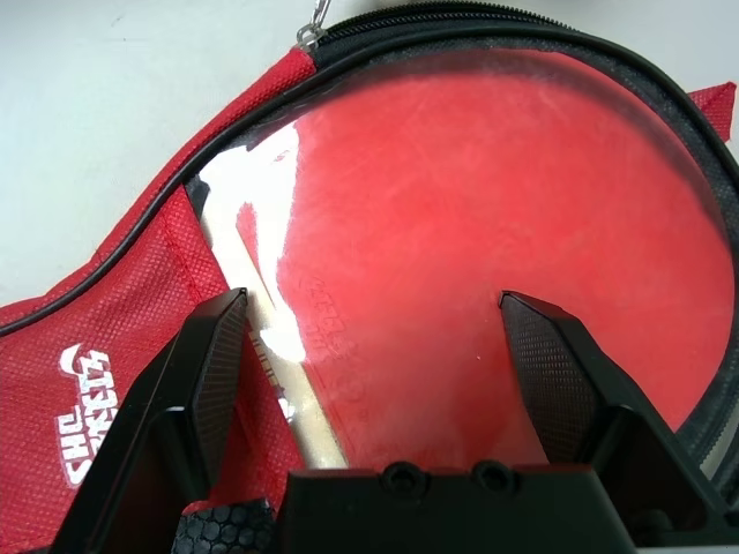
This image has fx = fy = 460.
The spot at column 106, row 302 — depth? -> about 11.1 cm
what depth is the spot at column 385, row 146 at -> about 14.3 cm
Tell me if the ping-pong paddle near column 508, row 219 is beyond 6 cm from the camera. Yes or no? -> yes
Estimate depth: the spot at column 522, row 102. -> about 14.4 cm
